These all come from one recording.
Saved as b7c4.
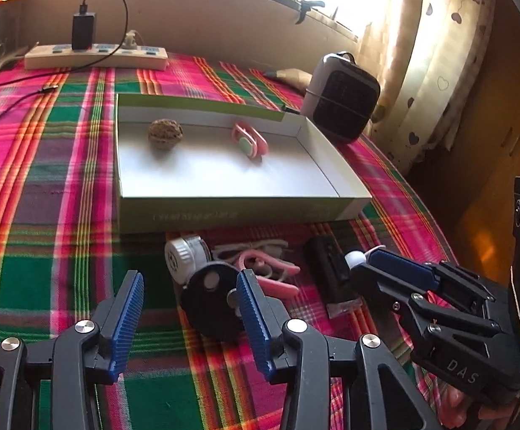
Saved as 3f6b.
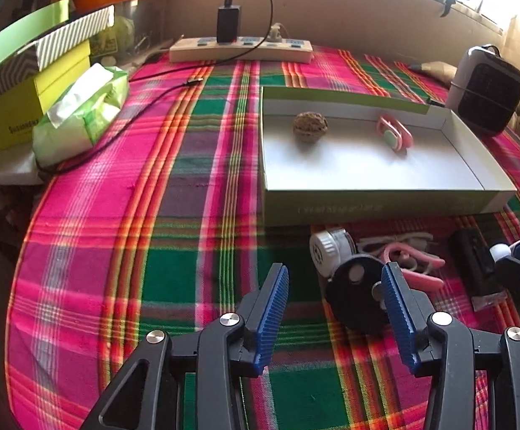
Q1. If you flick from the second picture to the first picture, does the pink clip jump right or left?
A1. left

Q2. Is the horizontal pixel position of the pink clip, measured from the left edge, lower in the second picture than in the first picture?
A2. no

